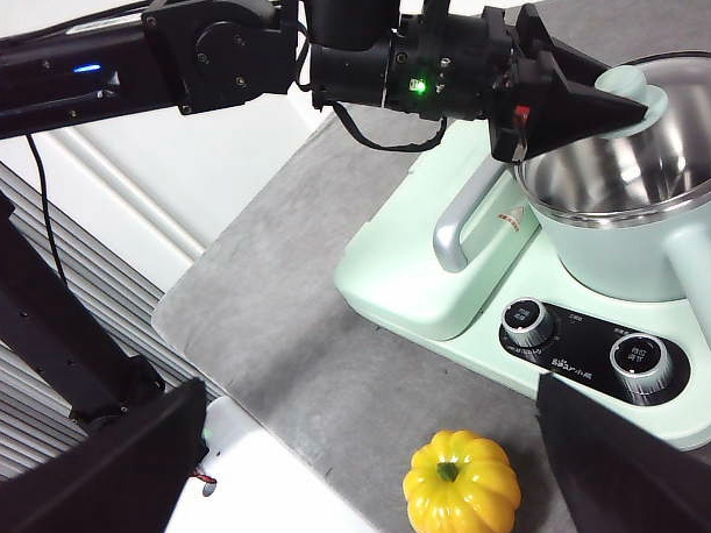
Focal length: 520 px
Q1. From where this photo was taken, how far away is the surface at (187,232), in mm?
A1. About 1575 mm from the camera.

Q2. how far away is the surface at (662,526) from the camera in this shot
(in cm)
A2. The camera is 7.6 cm from the surface at (662,526).

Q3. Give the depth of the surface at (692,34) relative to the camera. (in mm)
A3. 598 mm or so.

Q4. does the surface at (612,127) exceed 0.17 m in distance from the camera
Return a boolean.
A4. true

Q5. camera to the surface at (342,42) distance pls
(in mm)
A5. 309 mm, roughly.

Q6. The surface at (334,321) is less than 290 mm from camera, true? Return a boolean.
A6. false

